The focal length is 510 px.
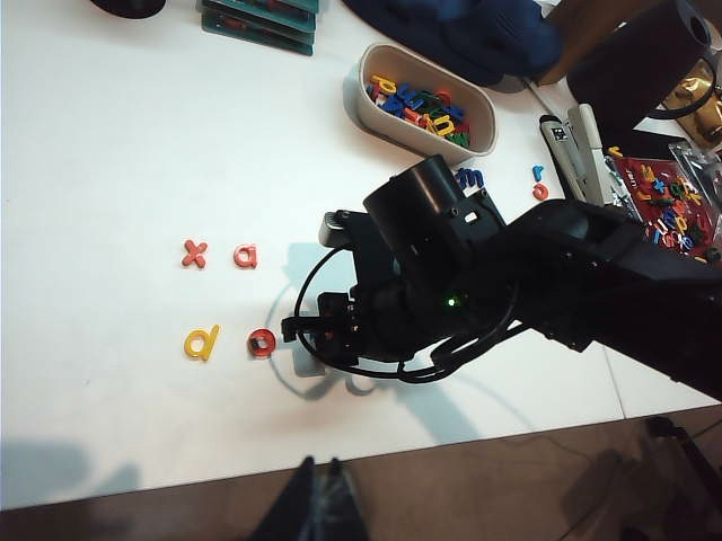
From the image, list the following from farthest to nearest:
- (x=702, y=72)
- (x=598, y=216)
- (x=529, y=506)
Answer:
(x=529, y=506)
(x=702, y=72)
(x=598, y=216)

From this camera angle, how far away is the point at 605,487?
58.33 inches

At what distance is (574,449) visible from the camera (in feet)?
4.883

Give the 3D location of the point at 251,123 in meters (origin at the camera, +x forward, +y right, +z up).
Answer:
(0.552, -0.129, 0.160)

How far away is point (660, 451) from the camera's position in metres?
1.620

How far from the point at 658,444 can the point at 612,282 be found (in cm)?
168.4

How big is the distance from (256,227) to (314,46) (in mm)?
269

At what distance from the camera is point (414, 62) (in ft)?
2.095

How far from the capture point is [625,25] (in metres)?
0.784

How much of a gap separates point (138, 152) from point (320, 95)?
8.86 inches

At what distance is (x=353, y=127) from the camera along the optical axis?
61.2 cm

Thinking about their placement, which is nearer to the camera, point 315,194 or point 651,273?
point 651,273

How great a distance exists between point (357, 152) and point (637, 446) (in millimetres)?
1465

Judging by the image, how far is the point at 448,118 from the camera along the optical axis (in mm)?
657

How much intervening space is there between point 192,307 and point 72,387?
108 mm

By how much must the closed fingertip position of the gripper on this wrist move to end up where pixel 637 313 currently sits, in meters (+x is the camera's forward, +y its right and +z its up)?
(0.144, 0.133, 0.018)

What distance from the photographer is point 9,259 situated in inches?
15.98

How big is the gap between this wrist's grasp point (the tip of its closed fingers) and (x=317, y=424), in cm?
37.8

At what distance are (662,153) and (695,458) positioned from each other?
3.862 ft

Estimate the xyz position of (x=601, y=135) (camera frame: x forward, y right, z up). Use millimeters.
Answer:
(818, 367, 217)

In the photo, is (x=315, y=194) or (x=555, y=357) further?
(x=555, y=357)

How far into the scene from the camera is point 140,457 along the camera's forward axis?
39.2 centimetres

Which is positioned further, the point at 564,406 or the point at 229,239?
the point at 564,406

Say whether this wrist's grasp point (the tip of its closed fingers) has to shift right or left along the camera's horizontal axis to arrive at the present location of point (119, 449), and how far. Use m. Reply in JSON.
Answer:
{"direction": "left", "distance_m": 0.181}

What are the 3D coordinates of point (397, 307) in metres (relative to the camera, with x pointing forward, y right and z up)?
(0.359, 0.019, -0.025)

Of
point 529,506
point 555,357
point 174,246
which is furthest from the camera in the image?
point 529,506

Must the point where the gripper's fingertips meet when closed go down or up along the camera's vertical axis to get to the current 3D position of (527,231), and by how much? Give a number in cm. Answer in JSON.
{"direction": "up", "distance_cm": 5.9}
